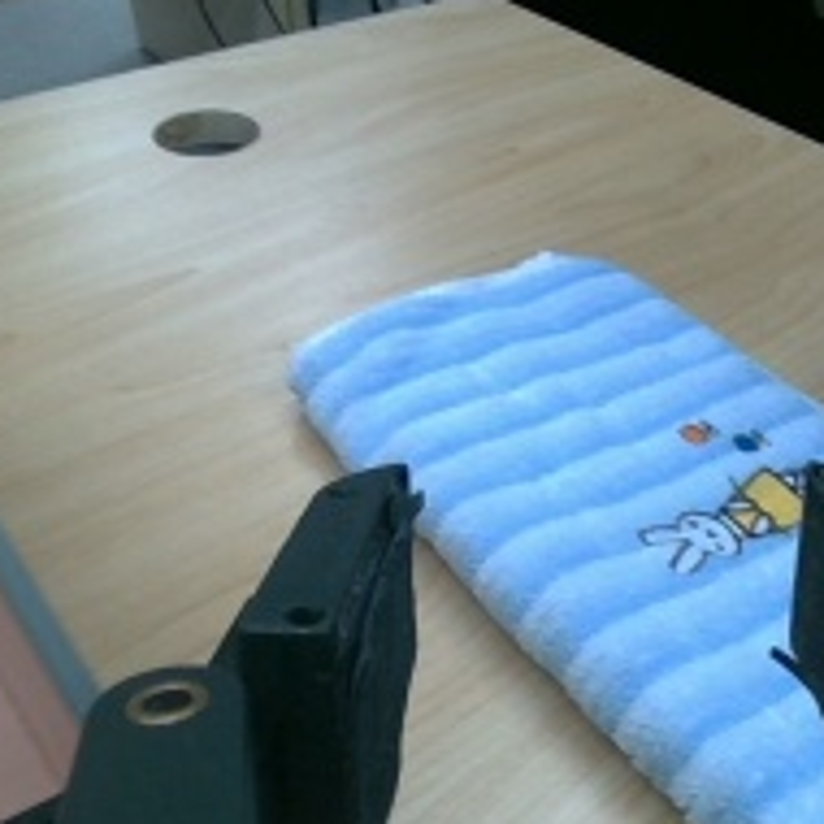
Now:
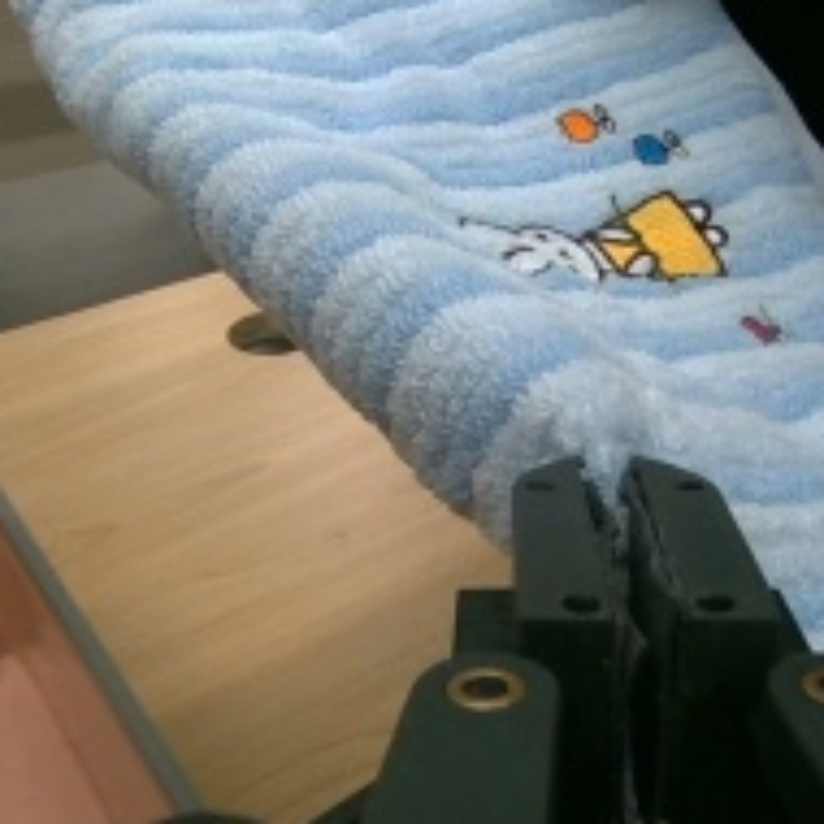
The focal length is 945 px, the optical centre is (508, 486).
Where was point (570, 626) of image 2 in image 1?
on the gripper
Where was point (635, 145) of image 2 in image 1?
moved
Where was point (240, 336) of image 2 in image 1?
[169, 138]
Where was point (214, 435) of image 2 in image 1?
[134, 240]
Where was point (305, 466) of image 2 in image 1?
[241, 273]
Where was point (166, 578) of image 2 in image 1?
[72, 392]
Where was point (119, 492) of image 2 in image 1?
[19, 299]
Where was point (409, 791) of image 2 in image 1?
on the gripper
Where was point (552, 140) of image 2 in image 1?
moved
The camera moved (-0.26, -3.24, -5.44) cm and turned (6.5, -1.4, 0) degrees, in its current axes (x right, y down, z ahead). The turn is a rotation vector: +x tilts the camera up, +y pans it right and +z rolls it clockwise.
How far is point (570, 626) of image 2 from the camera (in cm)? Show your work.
In image 1: it moves with the camera, so can't triangulate
Estimated depth ≈ 7.9 cm
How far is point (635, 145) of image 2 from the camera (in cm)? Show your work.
In image 1: it moved, so can't triangulate
Estimated depth ≈ 19.5 cm
